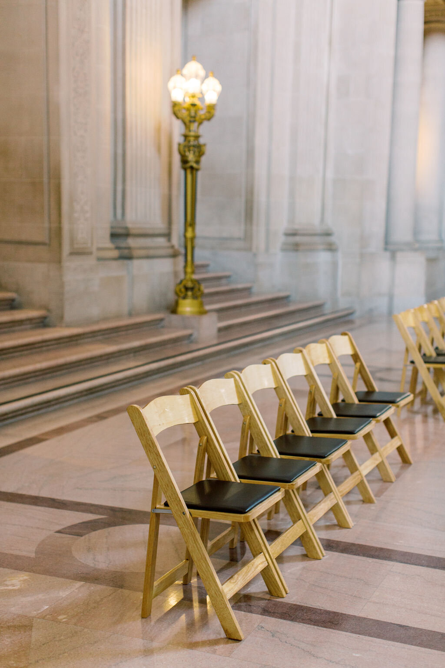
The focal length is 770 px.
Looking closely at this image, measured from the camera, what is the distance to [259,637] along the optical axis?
2.78 metres

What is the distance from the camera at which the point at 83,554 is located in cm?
346

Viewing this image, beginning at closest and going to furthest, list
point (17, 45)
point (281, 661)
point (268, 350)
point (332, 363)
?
1. point (281, 661)
2. point (332, 363)
3. point (17, 45)
4. point (268, 350)

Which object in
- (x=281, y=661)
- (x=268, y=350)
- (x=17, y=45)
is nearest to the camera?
(x=281, y=661)

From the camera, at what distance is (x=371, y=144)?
14328 mm

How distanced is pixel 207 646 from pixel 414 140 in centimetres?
1394

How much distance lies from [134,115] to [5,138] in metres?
1.69

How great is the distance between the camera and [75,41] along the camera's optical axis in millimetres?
7820

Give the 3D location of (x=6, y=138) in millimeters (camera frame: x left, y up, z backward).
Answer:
(2250, 2037, -8039)

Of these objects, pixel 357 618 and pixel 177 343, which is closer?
pixel 357 618

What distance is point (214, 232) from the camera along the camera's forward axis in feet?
43.3

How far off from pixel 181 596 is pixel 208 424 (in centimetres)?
69

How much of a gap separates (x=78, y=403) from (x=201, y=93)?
15.1 feet

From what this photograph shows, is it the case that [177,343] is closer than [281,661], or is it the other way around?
[281,661]

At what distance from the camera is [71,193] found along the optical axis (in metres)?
7.99

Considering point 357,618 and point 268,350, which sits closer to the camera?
point 357,618

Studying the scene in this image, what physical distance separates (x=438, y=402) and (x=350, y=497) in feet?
6.81

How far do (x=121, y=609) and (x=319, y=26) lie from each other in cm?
1275

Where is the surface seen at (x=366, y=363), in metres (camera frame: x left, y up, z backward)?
(-1.67, -0.34, -8.96)

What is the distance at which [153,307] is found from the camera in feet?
31.3

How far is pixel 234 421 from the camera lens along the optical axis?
603 cm

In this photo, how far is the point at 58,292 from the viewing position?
786cm

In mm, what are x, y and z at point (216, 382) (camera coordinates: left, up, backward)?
(26, -216, -3400)
